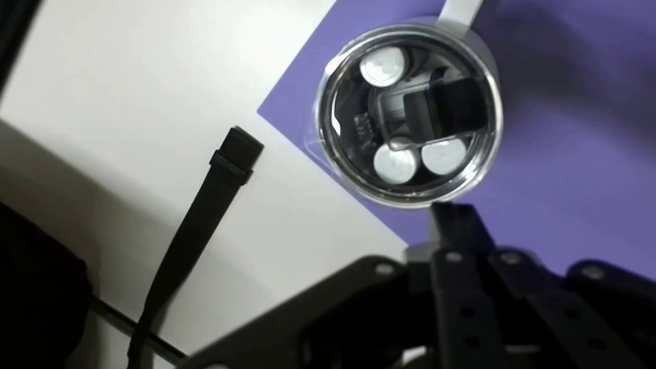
Which is further off, the cup located at (x=366, y=123) or the spot at (x=571, y=274)? The cup located at (x=366, y=123) is the more distant one.
Is the spot at (x=162, y=308) located more distant from the camera compared to the spot at (x=576, y=300)? (yes/no) Yes.
What's the 3D distance the spot at (x=571, y=274) to the cup located at (x=366, y=123)? Somewhere around 5.3 inches.
Depth estimate for the spot at (x=69, y=130), please. Its depth is about 16.3 inches.
How far is it from the spot at (x=69, y=130) over to the spot at (x=162, y=308)? Just about 6.6 inches.
Depth to the spot at (x=195, y=276), please. 16.9 inches from the camera.
Please report the distance between the lens and the spot at (x=123, y=162). I'd estimate 16.1 inches.
